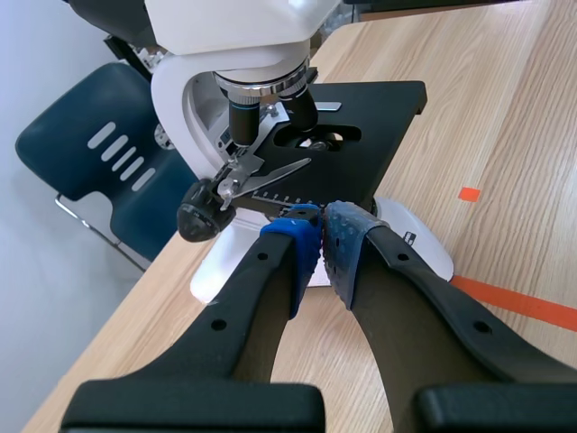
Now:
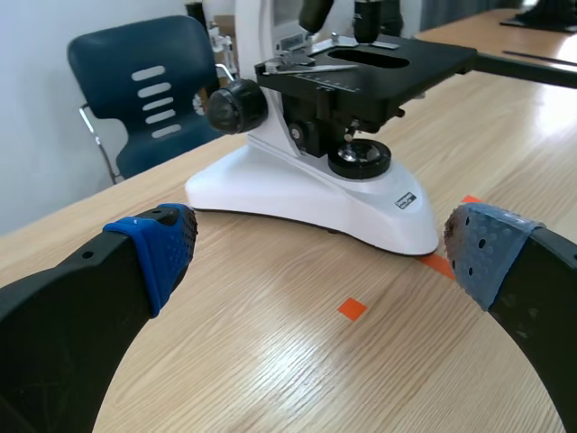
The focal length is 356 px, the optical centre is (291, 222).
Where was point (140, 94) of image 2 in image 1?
[103, 158]
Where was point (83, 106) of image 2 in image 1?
[57, 197]
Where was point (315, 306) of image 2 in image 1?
[360, 379]
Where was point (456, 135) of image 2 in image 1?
[427, 110]
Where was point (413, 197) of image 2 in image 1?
[413, 235]
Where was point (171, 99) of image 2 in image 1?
[134, 148]
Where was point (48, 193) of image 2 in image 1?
[65, 289]
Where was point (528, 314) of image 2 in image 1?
on the gripper
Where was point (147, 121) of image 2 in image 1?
[122, 178]
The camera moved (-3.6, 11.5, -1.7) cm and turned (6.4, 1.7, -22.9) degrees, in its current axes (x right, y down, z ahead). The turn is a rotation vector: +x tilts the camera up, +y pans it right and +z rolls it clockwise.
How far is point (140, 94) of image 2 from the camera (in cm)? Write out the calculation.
Same point in image 1: (103, 158)
Lens distortion: small
Corrected for the turn = (103, 158) rotated by (-6.4, -1.7, 22.9) degrees = (126, 128)
Shift in y = 128 - 94 = 34 px
Pixels from centre = 128 - 222 = -94 px
Depth = (focal length * move down - pixels from centre * move ahead) / shift = (356 * 11.5 - (-94) * (-1.7)) / 34 = (4094 - 159.8) / 34 = 3934.2 / 34 = 115.7 cm
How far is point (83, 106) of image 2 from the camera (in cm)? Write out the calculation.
Same point in image 1: (57, 197)
Lens distortion: small
Corrected for the turn = (57, 197) rotated by (-6.4, -1.7, 22.9) degrees = (66, 144)
Shift in y = 144 - 106 = 38 px
Pixels from centre = 144 - 222 = -78 px
Depth = (focal length * move down - pixels from centre * move ahead) / shift = (356 * 11.5 - (-78) * (-1.7)) / 38 = (4094 - 132.6) / 38 = 3961.4 / 38 = 104.2 cm
